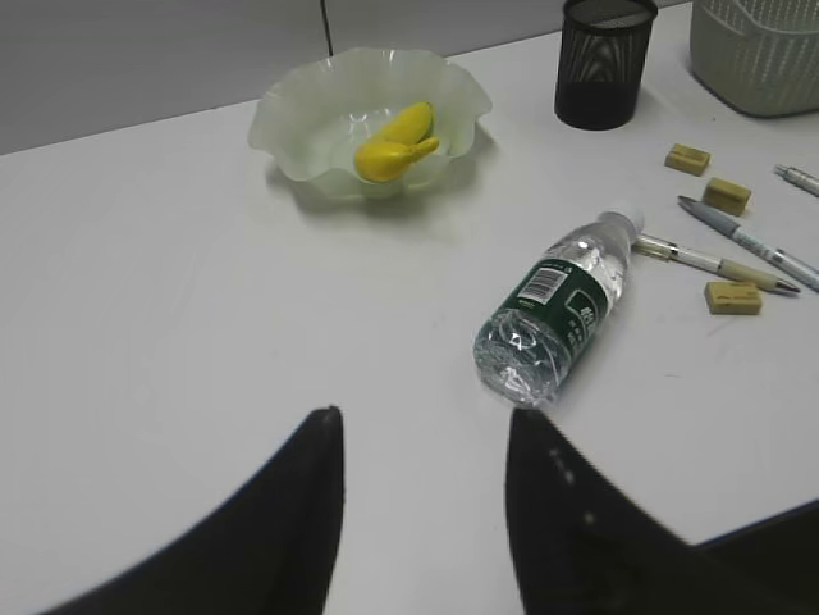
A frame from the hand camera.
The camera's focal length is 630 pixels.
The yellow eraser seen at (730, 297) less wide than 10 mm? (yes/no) No
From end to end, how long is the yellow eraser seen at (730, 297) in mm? 35
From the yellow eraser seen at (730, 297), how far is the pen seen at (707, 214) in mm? 92
